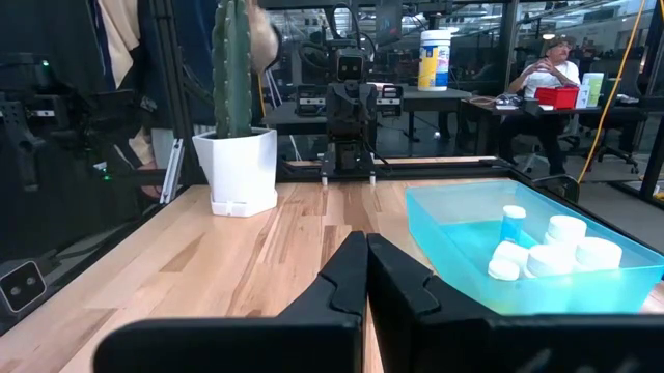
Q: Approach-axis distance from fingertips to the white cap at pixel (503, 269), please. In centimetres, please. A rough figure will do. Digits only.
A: 18
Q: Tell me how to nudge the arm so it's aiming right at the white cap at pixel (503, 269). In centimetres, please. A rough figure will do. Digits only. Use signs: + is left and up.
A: [-15, -13]
